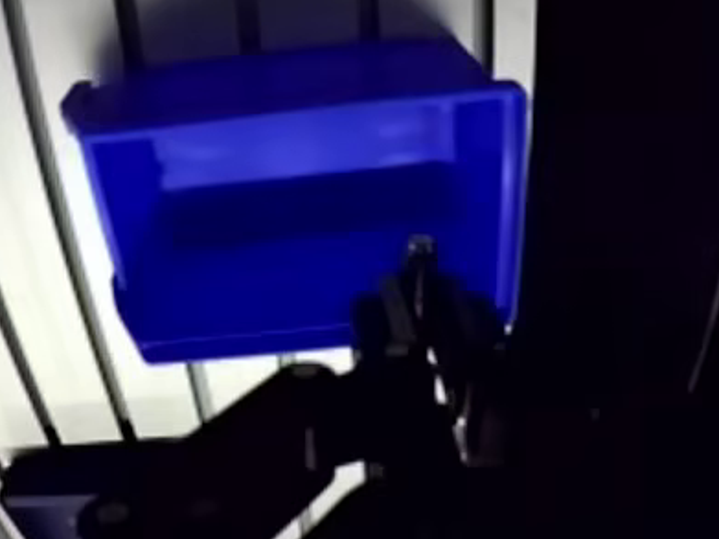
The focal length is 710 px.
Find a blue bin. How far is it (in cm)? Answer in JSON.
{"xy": [274, 160], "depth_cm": 31.3}
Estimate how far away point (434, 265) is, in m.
0.177
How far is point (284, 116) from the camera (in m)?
0.228
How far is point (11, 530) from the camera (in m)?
0.462
